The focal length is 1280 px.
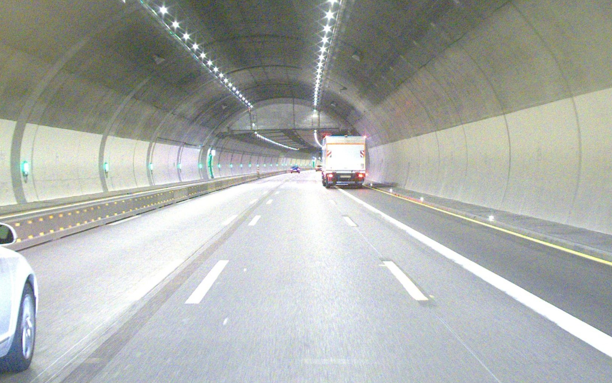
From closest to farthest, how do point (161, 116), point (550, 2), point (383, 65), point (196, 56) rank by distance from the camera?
point (550, 2), point (383, 65), point (196, 56), point (161, 116)

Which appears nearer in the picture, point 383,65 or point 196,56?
point 383,65

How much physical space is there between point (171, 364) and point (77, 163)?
47.7m

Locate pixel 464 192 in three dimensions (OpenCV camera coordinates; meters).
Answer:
(6.46, 0.05, 52.12)

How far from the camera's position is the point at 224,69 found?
79.6 m

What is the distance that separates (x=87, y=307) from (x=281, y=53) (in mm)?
64136

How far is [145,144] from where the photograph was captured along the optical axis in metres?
78.5

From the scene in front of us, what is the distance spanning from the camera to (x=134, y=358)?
10017mm

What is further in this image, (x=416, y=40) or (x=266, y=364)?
(x=416, y=40)

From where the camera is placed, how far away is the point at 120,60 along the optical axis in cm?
5355

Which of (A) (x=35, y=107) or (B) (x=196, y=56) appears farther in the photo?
(B) (x=196, y=56)

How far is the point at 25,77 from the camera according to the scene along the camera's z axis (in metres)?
41.9

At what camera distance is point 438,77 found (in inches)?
2009

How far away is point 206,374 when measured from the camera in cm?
944

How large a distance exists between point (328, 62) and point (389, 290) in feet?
205

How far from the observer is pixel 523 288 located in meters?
16.2

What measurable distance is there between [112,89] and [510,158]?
22.5m

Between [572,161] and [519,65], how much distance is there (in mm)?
4383

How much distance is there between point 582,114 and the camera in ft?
99.3

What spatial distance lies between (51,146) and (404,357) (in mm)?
42094

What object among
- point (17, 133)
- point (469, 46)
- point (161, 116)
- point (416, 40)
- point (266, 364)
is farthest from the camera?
point (161, 116)

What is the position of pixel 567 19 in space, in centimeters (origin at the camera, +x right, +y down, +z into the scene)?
(560, -365, 2728)

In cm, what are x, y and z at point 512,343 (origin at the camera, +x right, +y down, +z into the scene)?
(182, 133, 1122)
